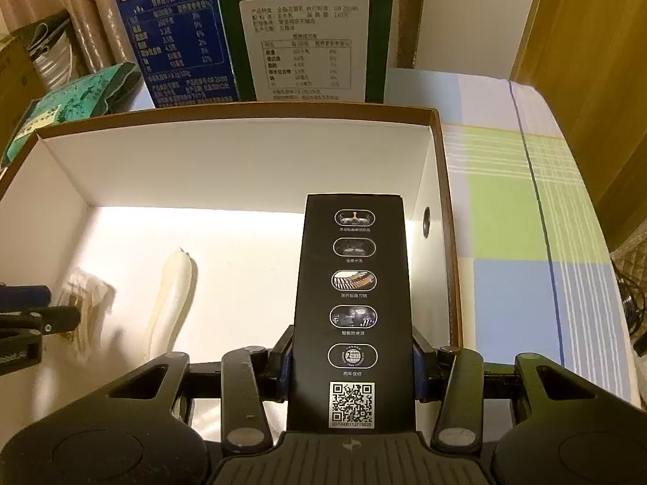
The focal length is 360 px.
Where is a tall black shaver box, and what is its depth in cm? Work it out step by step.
Pixel: (352, 299)
Opposite edges: (294, 314), (411, 312)
Span in the image = sqrt((411 - 294)^2 + (314 - 312)^2) = 117 px
Physical span: about 3.9 cm
Distance = focal length * physical span / span in the image = 360 * 3.9 / 117 = 12.0 cm
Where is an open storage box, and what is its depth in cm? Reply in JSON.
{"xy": [441, 184], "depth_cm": 18.4}
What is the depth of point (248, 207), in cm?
30.0
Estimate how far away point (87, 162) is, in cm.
25.5
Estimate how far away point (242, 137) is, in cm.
23.1
